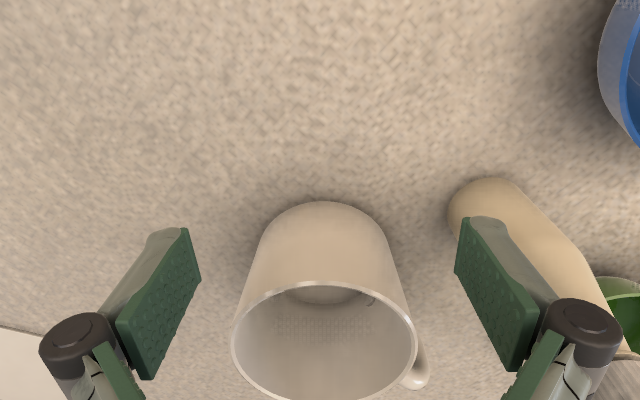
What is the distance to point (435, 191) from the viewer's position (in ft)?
0.70

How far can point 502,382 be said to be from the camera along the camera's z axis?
303mm

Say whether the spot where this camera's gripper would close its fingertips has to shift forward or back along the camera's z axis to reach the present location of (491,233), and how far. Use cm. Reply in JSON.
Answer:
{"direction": "back", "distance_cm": 1.9}

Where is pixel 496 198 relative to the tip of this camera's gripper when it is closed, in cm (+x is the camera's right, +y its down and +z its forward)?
(8.9, -1.9, 5.2)

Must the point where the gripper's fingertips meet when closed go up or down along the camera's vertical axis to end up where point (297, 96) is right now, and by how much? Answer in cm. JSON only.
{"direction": "up", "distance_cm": 7.1}

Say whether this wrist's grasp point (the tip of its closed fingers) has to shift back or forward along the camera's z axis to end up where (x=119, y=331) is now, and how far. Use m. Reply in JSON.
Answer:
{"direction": "back", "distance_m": 0.041}

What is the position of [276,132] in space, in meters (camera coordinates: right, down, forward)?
(-0.024, -0.037, 0.198)

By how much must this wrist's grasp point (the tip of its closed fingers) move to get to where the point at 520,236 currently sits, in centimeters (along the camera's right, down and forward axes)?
(8.6, -0.2, 2.4)

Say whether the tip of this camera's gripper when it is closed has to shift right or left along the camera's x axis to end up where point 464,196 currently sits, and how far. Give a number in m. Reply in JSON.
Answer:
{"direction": "right", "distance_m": 0.079}

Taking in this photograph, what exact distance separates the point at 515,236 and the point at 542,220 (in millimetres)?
19

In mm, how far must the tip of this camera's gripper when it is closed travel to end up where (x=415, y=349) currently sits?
76

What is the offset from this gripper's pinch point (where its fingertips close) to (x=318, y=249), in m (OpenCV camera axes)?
(-0.003, 0.005, 0.036)

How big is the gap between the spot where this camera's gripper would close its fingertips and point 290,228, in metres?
0.06

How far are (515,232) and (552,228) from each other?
17 millimetres

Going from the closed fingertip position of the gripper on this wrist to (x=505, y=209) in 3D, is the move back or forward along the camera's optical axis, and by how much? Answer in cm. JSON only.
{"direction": "forward", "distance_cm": 4.2}

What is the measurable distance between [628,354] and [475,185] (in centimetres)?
10.5

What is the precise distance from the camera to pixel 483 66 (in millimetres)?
180

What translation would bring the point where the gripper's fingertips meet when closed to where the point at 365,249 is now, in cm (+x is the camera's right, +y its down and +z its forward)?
(2.1, 0.7, 4.5)

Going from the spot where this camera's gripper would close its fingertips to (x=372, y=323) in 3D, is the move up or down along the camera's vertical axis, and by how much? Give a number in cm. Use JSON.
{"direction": "down", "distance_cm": 5.7}

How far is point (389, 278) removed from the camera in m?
0.17
